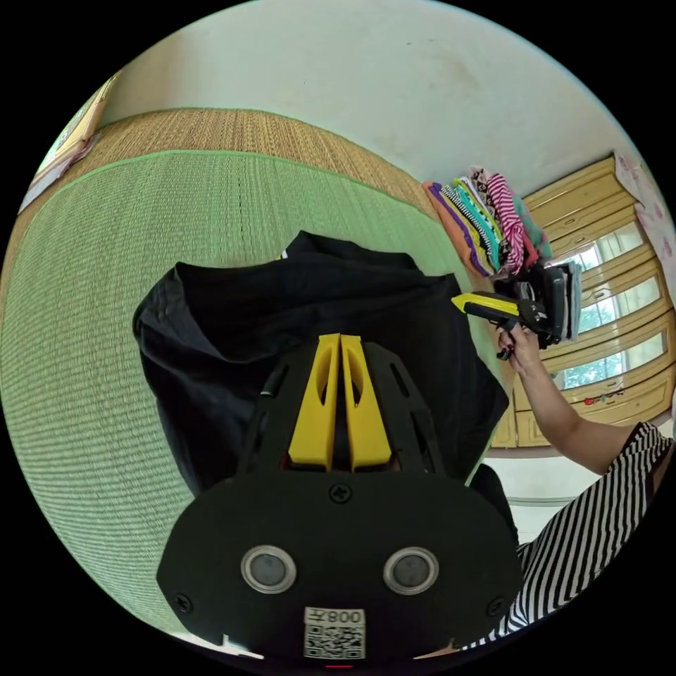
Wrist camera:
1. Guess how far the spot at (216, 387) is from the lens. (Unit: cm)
11.5
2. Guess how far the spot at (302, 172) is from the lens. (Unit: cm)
23.9
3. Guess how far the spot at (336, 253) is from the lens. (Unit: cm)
21.4
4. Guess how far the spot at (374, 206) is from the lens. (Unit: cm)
32.4
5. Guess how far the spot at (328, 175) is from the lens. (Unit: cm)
27.2
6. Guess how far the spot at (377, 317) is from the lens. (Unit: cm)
22.5
